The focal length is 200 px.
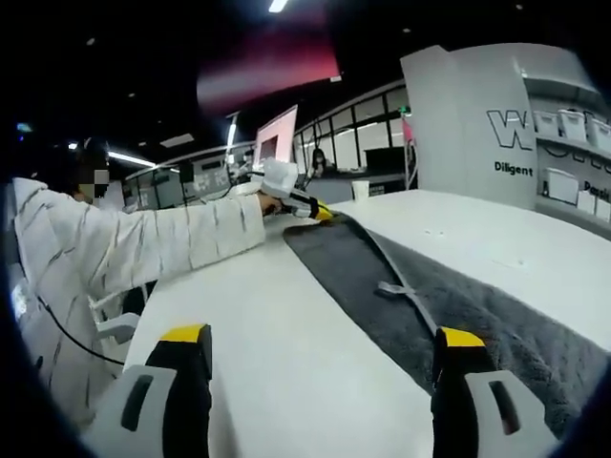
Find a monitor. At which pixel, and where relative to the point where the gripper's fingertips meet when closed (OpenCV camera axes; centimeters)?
(277, 138), offset (-15.0, -40.1, 50.9)

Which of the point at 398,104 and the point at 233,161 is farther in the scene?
the point at 233,161

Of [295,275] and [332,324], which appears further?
[295,275]

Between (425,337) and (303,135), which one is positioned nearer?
(425,337)

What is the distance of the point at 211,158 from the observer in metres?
5.09

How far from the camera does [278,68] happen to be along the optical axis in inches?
19.85

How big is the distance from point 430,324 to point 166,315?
1.143 feet

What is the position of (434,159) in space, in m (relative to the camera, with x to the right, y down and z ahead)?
(1.574, -1.045, 2.230)

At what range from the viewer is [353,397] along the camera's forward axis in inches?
4.74

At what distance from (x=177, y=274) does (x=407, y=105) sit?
13.132ft

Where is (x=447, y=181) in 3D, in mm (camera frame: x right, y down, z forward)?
(1715, -741, 2196)

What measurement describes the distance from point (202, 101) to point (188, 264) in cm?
70.5

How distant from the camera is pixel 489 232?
1.191 ft

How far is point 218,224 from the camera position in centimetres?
38.9

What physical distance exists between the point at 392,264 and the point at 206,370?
0.23m

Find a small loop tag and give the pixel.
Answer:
(393, 288)

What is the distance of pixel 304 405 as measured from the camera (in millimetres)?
117

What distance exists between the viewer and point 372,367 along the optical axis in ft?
0.48

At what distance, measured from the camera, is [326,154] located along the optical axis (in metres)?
5.38
